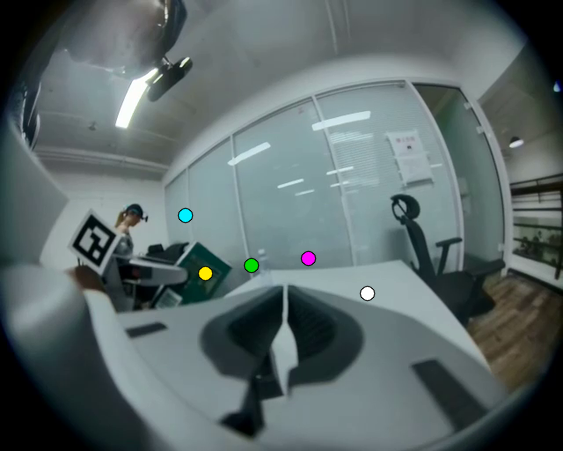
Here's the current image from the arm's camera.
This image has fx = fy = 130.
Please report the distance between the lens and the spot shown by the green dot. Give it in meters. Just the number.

1.45

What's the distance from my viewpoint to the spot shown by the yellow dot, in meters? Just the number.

0.21

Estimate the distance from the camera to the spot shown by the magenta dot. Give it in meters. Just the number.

1.19

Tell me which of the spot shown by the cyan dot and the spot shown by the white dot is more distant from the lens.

spot shown by the cyan dot

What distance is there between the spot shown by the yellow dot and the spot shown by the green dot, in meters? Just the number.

1.33

